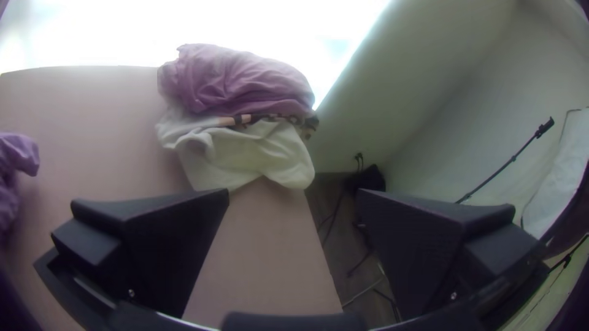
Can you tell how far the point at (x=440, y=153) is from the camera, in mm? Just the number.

1234

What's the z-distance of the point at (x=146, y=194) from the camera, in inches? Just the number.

10.8

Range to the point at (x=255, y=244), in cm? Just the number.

30.8

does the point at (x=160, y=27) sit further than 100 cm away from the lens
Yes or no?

No.

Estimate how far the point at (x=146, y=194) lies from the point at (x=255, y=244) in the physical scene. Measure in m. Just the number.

0.199

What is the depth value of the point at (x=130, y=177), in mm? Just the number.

274

